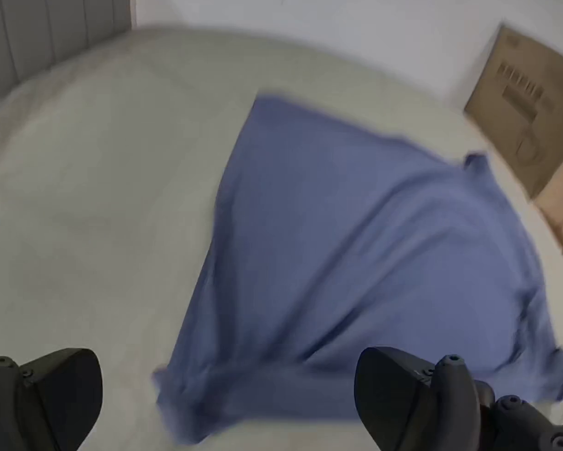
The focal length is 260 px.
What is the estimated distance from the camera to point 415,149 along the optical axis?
44.0 cm

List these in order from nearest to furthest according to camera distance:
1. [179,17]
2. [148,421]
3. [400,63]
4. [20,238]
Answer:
[148,421]
[20,238]
[179,17]
[400,63]

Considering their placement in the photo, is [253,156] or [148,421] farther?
[253,156]

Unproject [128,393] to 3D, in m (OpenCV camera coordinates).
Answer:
(-0.098, 0.116, 0.130)

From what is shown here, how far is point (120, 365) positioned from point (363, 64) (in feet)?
3.706

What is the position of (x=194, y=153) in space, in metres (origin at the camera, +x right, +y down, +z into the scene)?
(-0.102, -0.087, 0.292)

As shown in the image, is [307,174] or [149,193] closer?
[149,193]

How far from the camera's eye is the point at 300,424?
152 millimetres

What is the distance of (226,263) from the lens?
216 mm

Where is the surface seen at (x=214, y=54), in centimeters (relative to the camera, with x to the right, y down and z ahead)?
(-14.8, -43.1, 54.9)

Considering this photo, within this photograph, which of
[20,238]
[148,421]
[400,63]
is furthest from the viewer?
[400,63]

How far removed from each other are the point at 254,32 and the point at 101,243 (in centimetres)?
100.0

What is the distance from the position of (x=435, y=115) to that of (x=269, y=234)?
0.780 meters

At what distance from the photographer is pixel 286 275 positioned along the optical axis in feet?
0.732

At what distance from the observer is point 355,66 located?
799 millimetres

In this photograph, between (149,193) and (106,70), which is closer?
(149,193)

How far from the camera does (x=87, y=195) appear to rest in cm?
21.5

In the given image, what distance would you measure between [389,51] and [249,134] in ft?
2.994

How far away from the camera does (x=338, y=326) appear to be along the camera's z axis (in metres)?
0.207

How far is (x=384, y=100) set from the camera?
0.613 m

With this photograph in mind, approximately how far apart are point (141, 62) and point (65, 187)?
41.9cm

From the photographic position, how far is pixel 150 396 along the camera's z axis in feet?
0.441

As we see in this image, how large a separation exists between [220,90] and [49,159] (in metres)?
0.303
